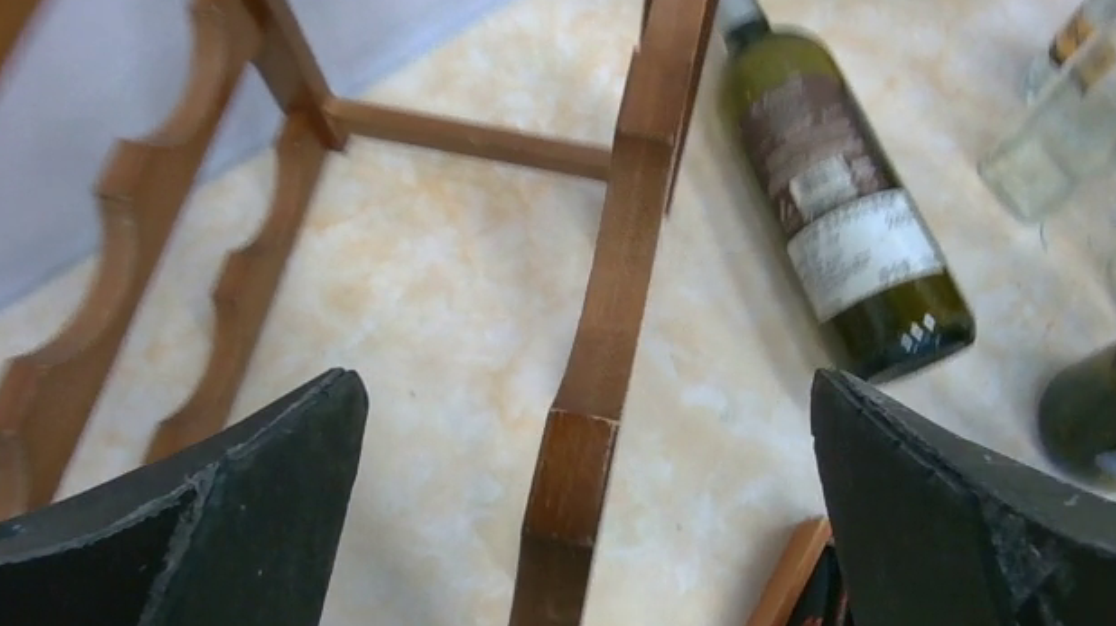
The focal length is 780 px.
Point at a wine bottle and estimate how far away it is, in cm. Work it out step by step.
Location: (894, 316)
Edge pixels: (766, 194), (878, 140)
Size in the image = √((878 − 766)² + (194 − 140)²) = 124 px
Actual size ≈ 6.4 cm
Distance = focal length × actual size / size in the image = 780 × 6.4 / 124 = 40.3 cm
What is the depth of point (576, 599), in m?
0.158
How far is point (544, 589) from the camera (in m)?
0.158
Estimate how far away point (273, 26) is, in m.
0.384
